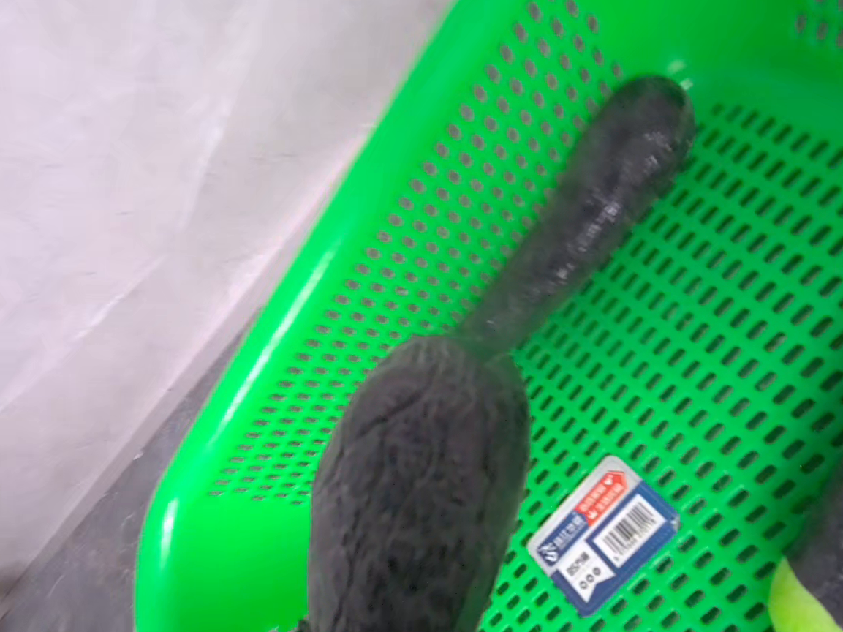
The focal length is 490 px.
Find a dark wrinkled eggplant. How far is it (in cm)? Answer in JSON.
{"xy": [630, 150], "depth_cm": 18.3}
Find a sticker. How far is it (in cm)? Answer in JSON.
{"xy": [611, 524], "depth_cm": 20.0}
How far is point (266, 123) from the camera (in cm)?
28.9
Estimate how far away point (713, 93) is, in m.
0.20
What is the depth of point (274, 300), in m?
0.20
